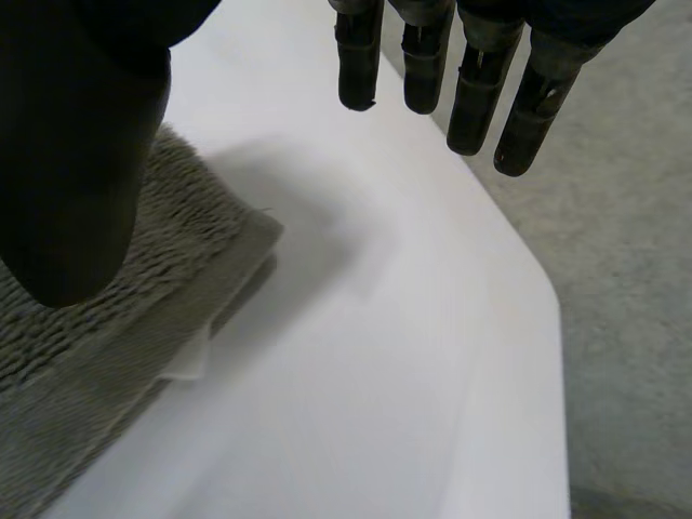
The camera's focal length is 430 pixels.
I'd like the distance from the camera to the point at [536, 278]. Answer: I'd say 51.7 cm.
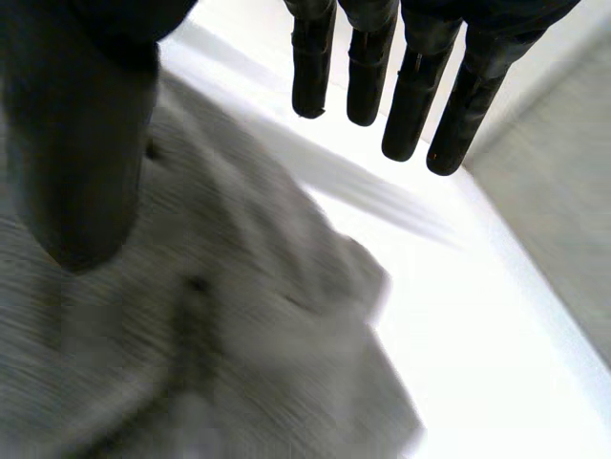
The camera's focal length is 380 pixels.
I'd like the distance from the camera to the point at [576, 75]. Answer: I'd say 74.9 cm.
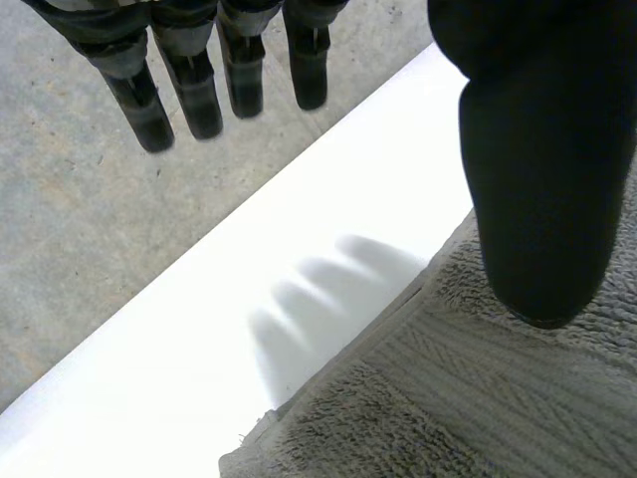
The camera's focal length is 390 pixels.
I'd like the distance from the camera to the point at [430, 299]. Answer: I'd say 16.9 cm.
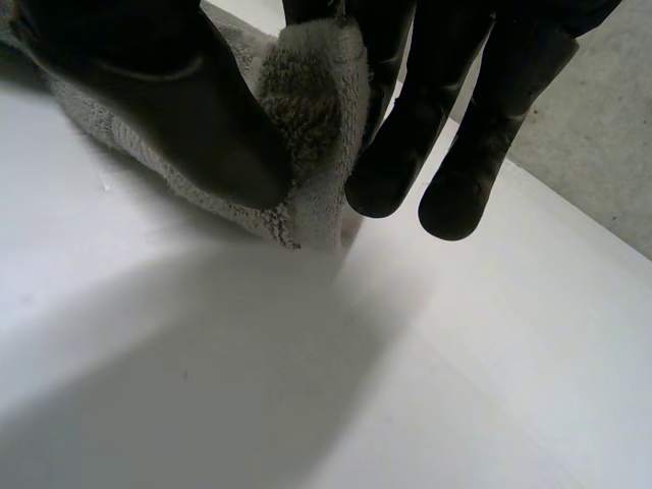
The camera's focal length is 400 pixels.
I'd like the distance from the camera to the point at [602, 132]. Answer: I'd say 56.6 cm.
